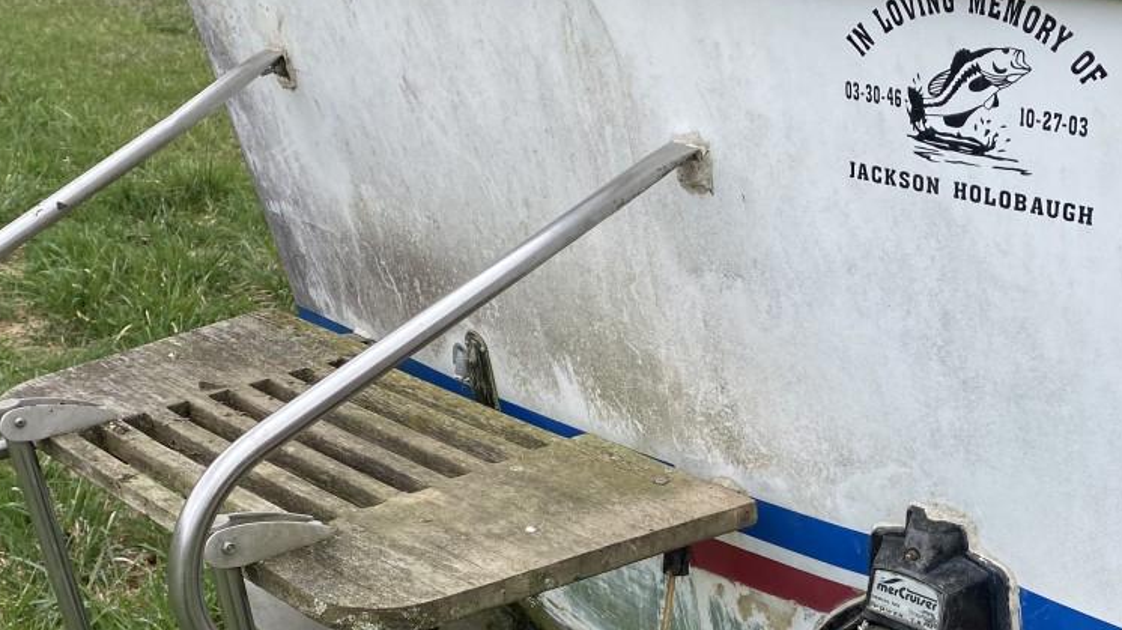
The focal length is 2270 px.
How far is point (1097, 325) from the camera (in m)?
1.389
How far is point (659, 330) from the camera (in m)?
1.684
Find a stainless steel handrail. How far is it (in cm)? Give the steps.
Location: (337, 396)
Edge pixels: (181, 629), (674, 142)
Span in pixels = √((674 - 181)² + (629 - 142)²) = 693 px
Physical span ≈ 46.0 cm
Depth = focal length × physical span / span in pixels = 2270 × 46.0 / 693 = 150.7 cm
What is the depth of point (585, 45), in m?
1.632
